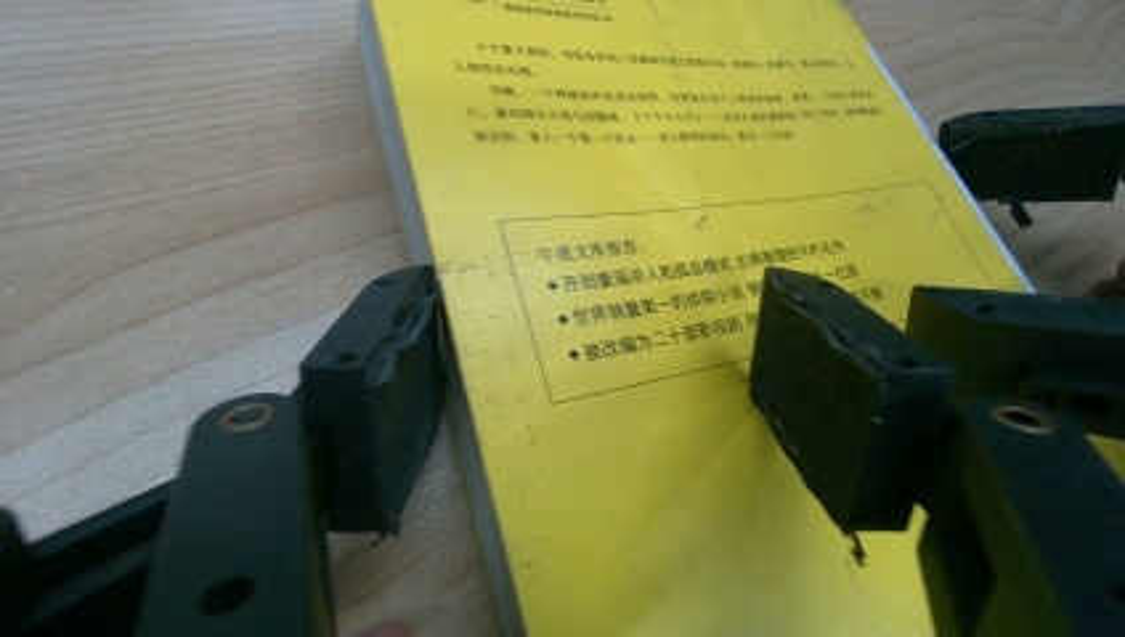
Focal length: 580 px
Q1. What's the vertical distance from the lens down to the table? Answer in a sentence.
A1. The camera is at 4.2 inches.

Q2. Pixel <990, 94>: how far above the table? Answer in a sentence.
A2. It's 0.0 inches up.

